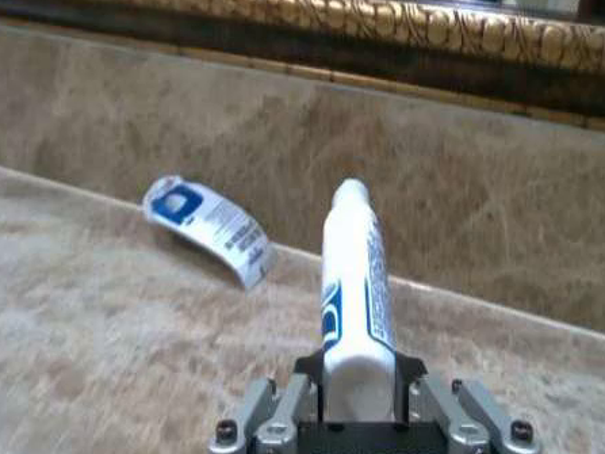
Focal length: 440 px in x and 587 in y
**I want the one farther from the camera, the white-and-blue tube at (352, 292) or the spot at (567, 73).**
The spot at (567, 73)

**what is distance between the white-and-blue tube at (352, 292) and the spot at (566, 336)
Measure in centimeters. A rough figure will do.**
23 centimeters

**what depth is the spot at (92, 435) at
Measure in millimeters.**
263 millimeters

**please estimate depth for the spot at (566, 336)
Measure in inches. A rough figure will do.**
13 inches

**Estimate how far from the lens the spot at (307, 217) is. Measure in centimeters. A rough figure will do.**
41 centimeters

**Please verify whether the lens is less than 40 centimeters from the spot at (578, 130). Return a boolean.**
True

